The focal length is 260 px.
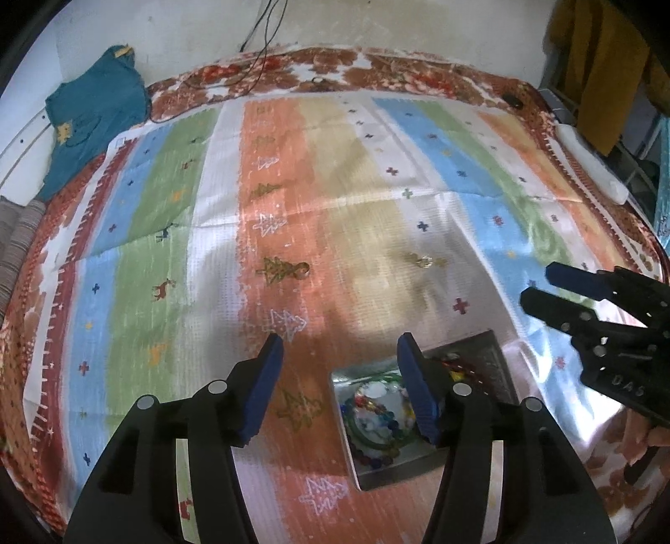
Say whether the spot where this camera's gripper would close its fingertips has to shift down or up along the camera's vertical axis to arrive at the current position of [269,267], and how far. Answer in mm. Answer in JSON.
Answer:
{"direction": "up", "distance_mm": 44}

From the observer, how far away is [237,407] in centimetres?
7.1

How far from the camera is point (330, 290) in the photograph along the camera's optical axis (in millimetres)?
270

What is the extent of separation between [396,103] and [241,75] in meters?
0.48

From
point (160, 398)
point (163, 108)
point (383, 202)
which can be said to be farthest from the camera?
point (163, 108)

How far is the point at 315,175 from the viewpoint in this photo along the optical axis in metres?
0.36

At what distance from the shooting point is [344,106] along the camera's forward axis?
0.50 m

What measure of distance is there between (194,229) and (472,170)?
471 mm

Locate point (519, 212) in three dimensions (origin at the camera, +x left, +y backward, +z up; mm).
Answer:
(-315, -362, 111)

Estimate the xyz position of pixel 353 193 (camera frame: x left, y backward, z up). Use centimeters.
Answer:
(-1.9, -34.0, 11.2)

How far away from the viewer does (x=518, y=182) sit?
41.8 centimetres

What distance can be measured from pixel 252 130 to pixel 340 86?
338mm

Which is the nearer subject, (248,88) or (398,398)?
(398,398)

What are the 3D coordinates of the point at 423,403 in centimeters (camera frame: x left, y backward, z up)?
(-2.9, -7.9, -4.5)

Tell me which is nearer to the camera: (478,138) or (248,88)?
(478,138)

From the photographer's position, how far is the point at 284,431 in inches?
7.43

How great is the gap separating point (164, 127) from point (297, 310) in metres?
0.59

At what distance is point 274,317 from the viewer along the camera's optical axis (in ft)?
0.80

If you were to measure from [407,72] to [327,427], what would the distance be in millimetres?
944

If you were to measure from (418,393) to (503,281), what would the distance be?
275mm

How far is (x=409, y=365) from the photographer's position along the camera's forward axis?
10.1cm

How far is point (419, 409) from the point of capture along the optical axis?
0.267 ft

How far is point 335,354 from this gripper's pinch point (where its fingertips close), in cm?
11.2

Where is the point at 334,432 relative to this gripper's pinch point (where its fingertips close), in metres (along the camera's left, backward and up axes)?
(0.004, -0.064, -0.101)

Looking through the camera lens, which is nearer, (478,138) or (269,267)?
(269,267)

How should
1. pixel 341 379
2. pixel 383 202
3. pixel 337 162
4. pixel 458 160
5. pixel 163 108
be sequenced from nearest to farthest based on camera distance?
pixel 341 379
pixel 383 202
pixel 337 162
pixel 458 160
pixel 163 108

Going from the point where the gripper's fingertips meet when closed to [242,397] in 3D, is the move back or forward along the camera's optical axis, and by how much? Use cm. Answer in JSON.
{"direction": "back", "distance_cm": 5.5}
